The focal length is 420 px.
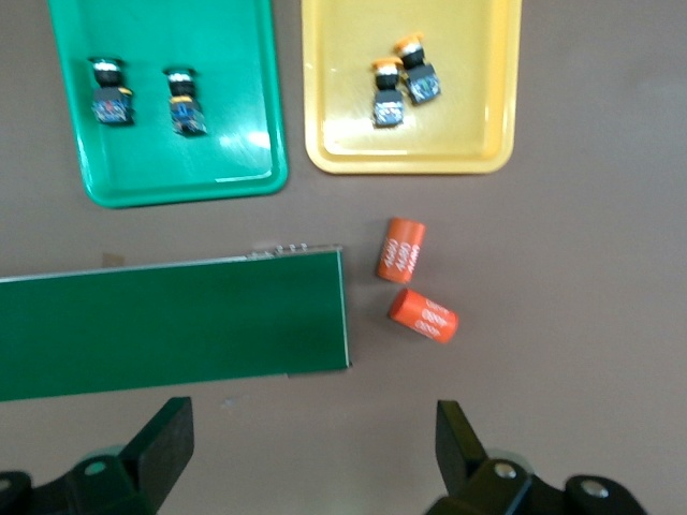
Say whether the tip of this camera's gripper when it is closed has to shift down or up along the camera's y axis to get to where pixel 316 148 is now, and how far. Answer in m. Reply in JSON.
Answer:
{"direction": "up", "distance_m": 0.199}

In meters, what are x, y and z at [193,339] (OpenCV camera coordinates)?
(-0.186, 0.098, 0.504)

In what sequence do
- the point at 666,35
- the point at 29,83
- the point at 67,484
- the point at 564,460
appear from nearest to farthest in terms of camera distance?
the point at 67,484, the point at 29,83, the point at 666,35, the point at 564,460

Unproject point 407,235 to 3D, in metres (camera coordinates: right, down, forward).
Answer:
(0.078, -0.031, 0.533)

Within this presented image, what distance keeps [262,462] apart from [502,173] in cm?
54.2

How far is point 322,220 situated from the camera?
56.1cm

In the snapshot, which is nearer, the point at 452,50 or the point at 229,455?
the point at 452,50

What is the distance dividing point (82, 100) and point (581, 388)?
79.5cm

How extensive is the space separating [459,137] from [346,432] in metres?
0.451

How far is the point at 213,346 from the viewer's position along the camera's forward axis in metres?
0.507

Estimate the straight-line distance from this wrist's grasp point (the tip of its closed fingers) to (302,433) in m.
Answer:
0.492

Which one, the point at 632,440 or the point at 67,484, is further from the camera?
the point at 632,440

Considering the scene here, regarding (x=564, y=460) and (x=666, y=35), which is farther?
(x=564, y=460)

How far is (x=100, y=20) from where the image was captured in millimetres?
505

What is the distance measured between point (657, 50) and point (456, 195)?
0.325 metres

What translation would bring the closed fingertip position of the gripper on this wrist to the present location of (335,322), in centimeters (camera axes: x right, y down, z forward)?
(-0.3, 1.9, 35.2)

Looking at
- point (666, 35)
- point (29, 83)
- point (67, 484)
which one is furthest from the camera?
point (666, 35)

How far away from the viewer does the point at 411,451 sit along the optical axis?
0.627 meters

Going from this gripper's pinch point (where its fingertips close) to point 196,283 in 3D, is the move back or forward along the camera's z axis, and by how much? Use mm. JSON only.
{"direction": "forward", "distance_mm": 330}

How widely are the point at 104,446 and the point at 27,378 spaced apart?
164 millimetres

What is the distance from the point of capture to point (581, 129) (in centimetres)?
55.9

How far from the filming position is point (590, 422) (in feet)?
2.088

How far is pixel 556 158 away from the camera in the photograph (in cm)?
56.4

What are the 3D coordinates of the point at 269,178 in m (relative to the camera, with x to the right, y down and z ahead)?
(-0.098, -0.104, 0.536)

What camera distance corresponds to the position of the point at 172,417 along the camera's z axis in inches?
5.20

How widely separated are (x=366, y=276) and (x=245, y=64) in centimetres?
31.6

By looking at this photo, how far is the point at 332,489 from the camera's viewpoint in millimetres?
630
